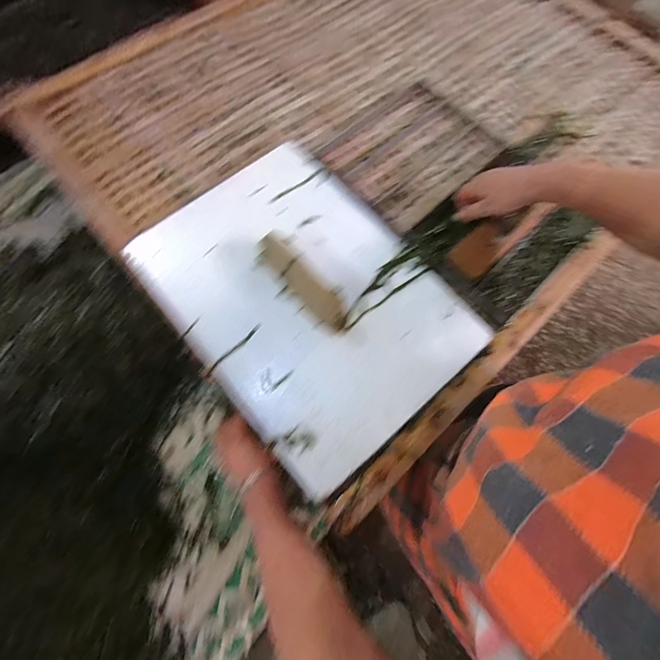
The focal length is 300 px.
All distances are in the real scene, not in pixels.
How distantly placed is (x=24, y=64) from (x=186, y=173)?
0.681 metres

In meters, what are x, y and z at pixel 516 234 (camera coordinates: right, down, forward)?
(0.258, -0.132, 0.421)

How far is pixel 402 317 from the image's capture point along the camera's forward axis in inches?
14.80

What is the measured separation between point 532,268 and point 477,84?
0.364m

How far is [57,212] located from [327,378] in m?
0.611

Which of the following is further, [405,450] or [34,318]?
[34,318]

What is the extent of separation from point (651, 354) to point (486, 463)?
12.2 cm

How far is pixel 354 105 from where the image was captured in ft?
1.669

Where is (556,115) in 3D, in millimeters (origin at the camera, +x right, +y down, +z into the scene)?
(382, -362, 512)

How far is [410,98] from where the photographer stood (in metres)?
0.507

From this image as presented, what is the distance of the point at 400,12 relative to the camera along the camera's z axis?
0.576 m

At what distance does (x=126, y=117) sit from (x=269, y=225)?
30.9 centimetres

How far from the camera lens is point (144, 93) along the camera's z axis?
0.486 meters

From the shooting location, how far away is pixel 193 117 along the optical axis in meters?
0.480

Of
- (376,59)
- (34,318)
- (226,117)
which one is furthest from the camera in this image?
(376,59)

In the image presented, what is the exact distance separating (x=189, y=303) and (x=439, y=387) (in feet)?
1.032

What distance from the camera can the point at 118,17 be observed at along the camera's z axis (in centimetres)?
72.4

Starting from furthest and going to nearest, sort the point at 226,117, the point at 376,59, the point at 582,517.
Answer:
the point at 376,59 > the point at 226,117 > the point at 582,517

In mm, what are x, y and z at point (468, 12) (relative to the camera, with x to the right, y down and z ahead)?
(272, -623, 595)

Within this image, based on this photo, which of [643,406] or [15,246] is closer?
[643,406]

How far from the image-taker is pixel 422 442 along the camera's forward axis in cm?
34.5

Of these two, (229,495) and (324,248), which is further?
(229,495)

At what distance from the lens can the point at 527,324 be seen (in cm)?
39.2
